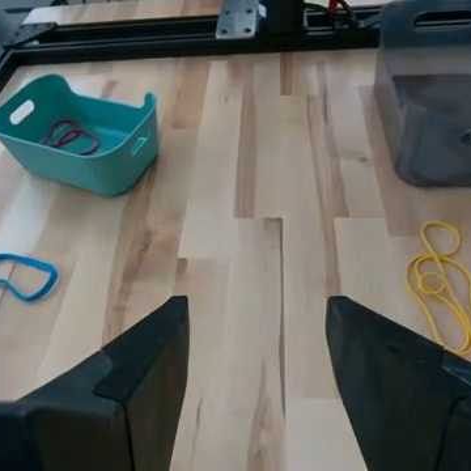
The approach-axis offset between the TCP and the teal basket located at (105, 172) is 27.4 cm.
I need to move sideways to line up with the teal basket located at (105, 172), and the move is 11.3 cm left.
